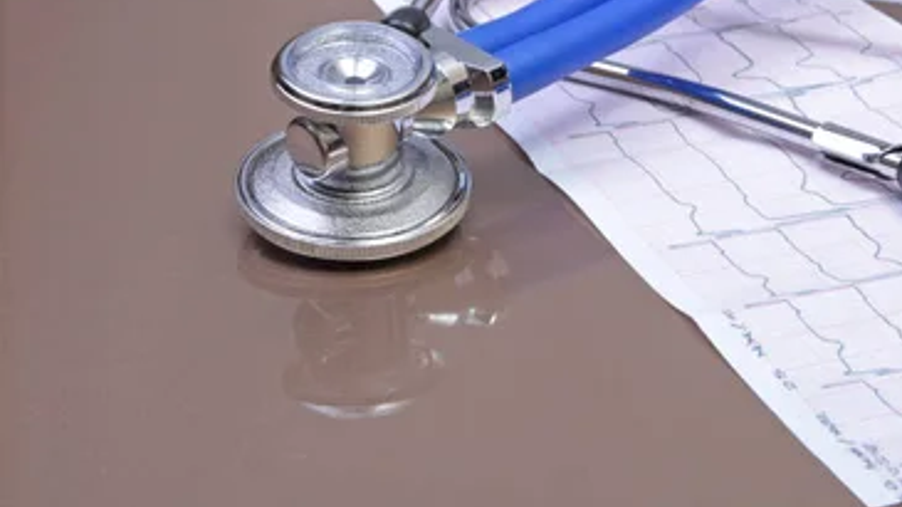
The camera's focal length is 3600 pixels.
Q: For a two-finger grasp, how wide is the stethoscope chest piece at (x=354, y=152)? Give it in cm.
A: Something like 4.5 cm.
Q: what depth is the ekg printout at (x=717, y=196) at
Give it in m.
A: I'd say 0.707 m.
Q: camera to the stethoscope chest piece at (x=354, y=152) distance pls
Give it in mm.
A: 674 mm or so.
